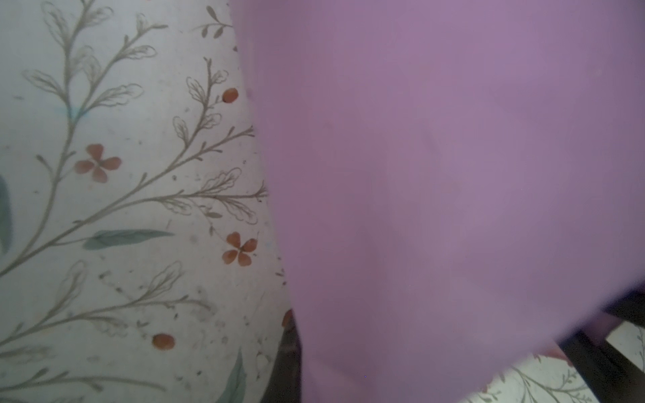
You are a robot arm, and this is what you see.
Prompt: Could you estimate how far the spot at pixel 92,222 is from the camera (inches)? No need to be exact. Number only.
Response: 3

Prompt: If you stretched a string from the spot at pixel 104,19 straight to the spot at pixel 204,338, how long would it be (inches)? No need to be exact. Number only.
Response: 5

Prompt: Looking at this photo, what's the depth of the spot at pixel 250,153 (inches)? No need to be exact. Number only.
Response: 4

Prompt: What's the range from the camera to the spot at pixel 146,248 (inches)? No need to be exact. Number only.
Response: 4

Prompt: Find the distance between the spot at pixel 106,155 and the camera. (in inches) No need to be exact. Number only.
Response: 4

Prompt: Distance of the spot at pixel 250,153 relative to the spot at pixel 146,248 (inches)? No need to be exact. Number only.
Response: 2

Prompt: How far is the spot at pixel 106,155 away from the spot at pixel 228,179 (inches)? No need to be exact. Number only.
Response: 2

